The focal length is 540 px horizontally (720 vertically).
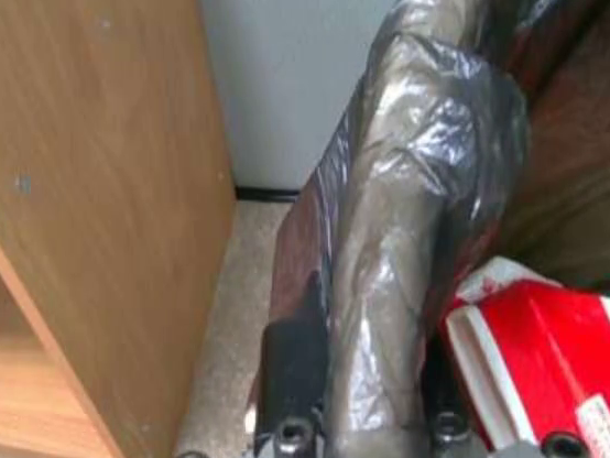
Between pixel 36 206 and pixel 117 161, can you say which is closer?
pixel 36 206

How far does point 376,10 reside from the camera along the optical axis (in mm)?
500

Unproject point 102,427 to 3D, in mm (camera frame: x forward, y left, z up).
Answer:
(371, 142, -105)

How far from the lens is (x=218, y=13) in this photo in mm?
526

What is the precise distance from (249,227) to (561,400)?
0.456 metres

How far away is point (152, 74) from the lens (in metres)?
0.442

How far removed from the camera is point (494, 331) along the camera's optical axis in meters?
0.225

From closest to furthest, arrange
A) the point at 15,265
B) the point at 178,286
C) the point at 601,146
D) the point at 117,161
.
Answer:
1. the point at 601,146
2. the point at 15,265
3. the point at 117,161
4. the point at 178,286

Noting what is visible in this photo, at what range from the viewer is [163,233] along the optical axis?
473mm

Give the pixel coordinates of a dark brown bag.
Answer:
(415,184)

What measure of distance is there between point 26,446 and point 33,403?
0.031 meters

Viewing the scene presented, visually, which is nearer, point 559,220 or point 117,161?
point 559,220

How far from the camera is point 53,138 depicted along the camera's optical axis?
32.2 cm

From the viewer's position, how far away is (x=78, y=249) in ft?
1.146

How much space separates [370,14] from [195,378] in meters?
0.309

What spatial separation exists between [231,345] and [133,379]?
0.151 m

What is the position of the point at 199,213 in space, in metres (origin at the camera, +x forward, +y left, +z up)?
(0.551, 0.107, 0.012)

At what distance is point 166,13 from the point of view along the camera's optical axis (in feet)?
1.518
